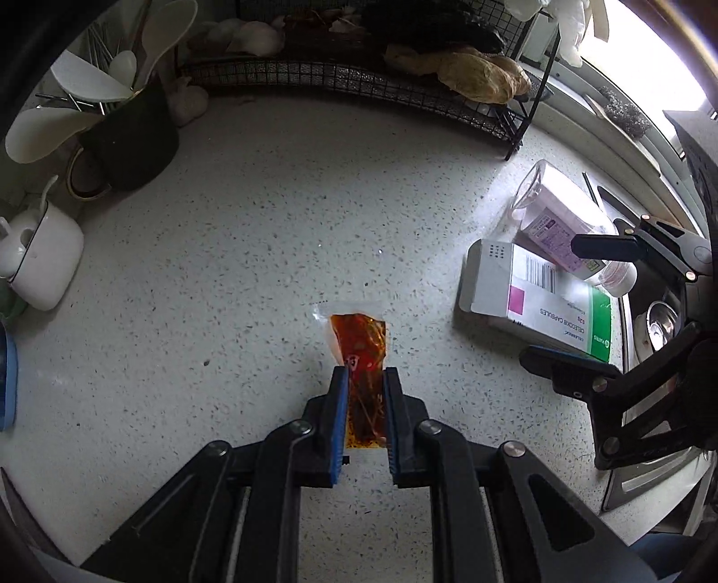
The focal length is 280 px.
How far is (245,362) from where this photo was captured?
133 mm

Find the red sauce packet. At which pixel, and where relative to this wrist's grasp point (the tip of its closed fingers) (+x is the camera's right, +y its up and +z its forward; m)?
(361, 354), offset (0.000, 0.014, -0.025)

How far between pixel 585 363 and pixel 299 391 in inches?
5.36

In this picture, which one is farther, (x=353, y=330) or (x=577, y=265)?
(x=577, y=265)

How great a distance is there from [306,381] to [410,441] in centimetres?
7.6

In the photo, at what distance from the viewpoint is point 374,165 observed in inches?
7.50

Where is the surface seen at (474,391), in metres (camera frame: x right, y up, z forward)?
(0.064, -0.051, 0.141)

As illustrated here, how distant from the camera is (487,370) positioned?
0.146 m

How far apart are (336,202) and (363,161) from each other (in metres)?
0.049

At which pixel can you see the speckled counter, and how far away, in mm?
(269, 251), 156 mm

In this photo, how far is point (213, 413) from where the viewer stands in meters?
0.121

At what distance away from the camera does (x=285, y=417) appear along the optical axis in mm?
126

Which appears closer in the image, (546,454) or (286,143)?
(546,454)

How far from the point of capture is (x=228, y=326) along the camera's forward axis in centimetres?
13.8

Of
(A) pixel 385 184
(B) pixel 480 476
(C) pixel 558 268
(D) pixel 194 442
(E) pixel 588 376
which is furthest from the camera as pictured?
(A) pixel 385 184

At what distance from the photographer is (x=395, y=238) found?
0.169 meters

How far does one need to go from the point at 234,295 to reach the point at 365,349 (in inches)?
3.39

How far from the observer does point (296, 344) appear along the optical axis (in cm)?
14.0

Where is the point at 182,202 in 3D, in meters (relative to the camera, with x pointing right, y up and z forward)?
(-0.134, 0.075, 0.163)
